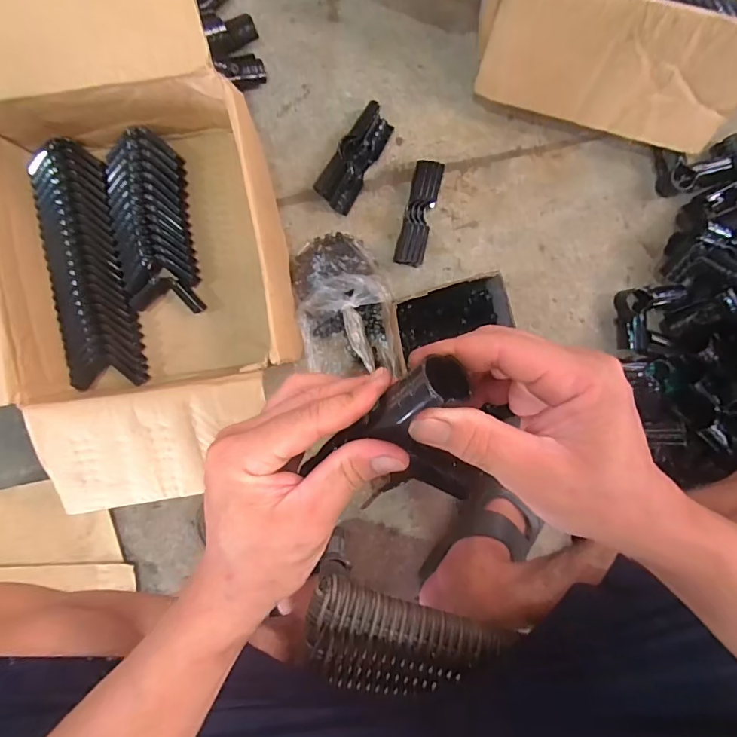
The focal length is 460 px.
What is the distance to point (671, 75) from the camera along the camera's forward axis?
54.2 centimetres

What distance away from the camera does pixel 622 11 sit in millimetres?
503

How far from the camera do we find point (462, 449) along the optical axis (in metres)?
0.219

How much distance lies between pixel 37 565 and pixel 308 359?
0.475 metres

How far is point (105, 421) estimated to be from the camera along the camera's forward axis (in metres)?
0.492

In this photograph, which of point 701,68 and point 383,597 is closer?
point 383,597

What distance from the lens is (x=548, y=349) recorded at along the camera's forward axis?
22.1cm

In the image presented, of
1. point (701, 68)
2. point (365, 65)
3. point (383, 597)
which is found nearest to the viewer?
point (383, 597)

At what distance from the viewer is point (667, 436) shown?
0.586m

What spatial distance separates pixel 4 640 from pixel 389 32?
76.1 centimetres

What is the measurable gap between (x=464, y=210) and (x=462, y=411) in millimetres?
483

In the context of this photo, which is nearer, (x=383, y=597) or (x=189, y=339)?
(x=383, y=597)

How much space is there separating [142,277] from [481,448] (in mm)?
539

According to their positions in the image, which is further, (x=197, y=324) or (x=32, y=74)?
(x=197, y=324)

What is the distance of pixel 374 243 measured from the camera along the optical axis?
62.5 centimetres

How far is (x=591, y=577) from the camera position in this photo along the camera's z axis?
0.417m

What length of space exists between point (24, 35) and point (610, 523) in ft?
2.190

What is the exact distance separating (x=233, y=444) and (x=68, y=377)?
0.467 meters

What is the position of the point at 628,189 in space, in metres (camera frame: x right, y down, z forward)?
(0.363, -0.250, 0.639)

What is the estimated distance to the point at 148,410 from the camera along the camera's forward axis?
0.491 metres

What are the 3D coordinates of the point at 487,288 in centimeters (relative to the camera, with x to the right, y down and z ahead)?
(15.6, -10.4, 60.2)

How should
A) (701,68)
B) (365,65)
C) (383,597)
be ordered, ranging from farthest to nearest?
1. (365,65)
2. (701,68)
3. (383,597)

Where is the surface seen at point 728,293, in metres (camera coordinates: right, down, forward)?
(0.455, -0.095, 0.579)
